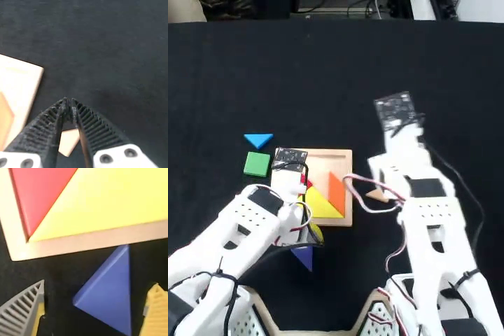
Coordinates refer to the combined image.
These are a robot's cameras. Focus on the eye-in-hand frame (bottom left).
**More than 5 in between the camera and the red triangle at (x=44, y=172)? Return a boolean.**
false

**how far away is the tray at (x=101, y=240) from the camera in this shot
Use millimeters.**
Around 119 mm.

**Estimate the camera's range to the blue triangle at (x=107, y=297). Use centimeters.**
Somewhere near 13.3 cm.

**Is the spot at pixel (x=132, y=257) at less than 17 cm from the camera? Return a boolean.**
true

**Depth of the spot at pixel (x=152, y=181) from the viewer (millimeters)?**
Approximately 109 mm.

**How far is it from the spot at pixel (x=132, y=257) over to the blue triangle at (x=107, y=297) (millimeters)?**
Approximately 28 mm.

